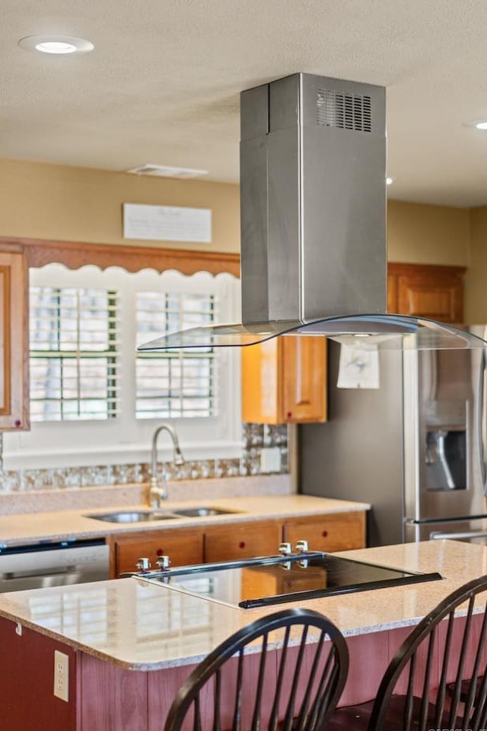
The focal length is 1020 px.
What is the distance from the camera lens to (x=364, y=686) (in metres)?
2.98

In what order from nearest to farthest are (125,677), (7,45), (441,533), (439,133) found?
(125,677) < (7,45) < (439,133) < (441,533)

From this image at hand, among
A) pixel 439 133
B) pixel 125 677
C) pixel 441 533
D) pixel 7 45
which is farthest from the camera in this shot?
pixel 441 533

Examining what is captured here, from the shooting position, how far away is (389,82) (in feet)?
11.5

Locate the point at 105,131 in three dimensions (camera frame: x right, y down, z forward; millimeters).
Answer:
(-565, -960, 4186)

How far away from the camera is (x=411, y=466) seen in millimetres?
5095

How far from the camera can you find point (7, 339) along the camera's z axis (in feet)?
15.4

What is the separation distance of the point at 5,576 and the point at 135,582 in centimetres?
120

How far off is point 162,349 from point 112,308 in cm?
196

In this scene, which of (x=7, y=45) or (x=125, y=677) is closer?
(x=125, y=677)

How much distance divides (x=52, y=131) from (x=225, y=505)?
2093mm

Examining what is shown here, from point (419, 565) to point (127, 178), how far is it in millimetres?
2554

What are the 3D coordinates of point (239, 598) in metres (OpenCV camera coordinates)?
(-0.01, 0.67, 2.95)

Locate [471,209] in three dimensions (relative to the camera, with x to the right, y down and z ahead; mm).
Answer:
(1409, -965, 6297)

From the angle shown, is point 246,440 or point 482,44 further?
point 246,440

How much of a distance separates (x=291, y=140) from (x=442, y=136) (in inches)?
46.8

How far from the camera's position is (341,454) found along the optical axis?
5.52 meters

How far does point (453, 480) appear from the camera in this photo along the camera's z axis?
5.16 meters

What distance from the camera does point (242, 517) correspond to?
4.82 m

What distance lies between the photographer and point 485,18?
2.85 meters

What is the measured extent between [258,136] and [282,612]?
1810 millimetres

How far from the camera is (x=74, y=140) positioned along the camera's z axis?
438cm

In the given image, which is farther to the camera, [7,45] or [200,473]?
[200,473]
